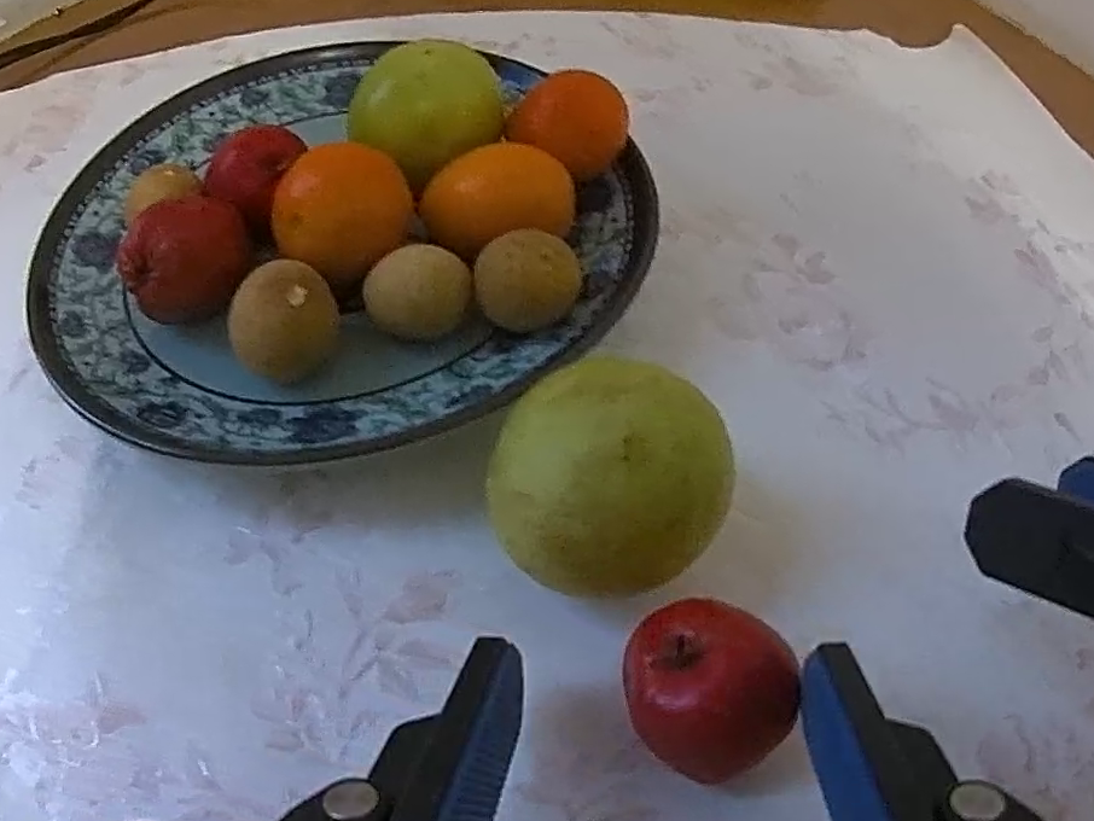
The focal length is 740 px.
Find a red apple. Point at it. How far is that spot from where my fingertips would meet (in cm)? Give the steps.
Where the fingertips would meet: pixel (652, 665), depth ≈ 13.1 cm
Red apple: pixel (710, 676), depth ≈ 11.0 cm
Forward = object depth - fingertip depth = 11.0 - 13.1 = -2.1 cm
Right of the fingertips ≈ 0.9 cm
Down from the fingertips ≈ -0.4 cm
Straight-line distance = √(forward² + right² + down²) = √((-2.1)² + 0.9² + (-0.4)²) = 2.3 cm
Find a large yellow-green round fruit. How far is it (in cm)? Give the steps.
Location: (610, 479)
Edges: (573, 594), (650, 364)
Apparent size = √((650 - 573)² + (594 - 364)²) = 243 px
True size ≈ 4.2 cm
Depth = focal length × true size / apparent size = 740 × 4.2 / 243 = 12.8 cm
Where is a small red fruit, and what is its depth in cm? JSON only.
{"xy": [187, 251], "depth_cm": 13.7}
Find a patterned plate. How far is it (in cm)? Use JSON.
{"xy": [159, 388], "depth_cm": 14.3}
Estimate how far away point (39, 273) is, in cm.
13.9
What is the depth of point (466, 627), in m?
0.139
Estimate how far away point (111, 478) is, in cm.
13.6
